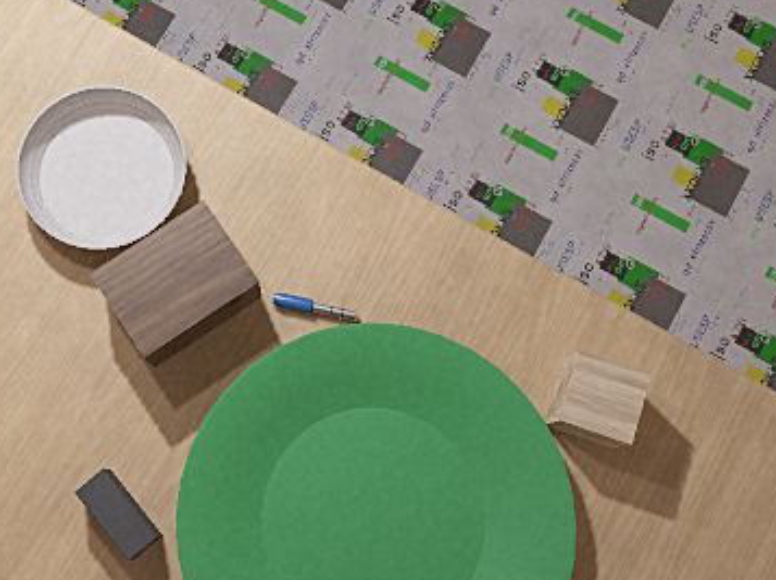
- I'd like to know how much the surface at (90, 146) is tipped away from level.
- Approx. 0°
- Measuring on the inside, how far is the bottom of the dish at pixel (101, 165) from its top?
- Approx. 23 millimetres
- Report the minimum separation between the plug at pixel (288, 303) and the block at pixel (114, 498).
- Approx. 148 millimetres
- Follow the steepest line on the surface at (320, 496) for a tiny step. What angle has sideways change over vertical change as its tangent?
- Approx. 90°
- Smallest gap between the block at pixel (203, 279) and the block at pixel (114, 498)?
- Approx. 70 millimetres
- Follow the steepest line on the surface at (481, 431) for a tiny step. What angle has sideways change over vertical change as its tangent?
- Approx. 68°
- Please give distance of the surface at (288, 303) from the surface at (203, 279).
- Approx. 70 millimetres
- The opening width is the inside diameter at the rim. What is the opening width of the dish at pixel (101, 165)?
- Approx. 108 millimetres
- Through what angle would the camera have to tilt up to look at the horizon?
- Approx. 79°
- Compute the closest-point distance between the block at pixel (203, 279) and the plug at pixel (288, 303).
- Approx. 8 millimetres
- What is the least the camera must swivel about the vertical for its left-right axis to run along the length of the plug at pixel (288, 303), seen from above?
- Approx. 11°
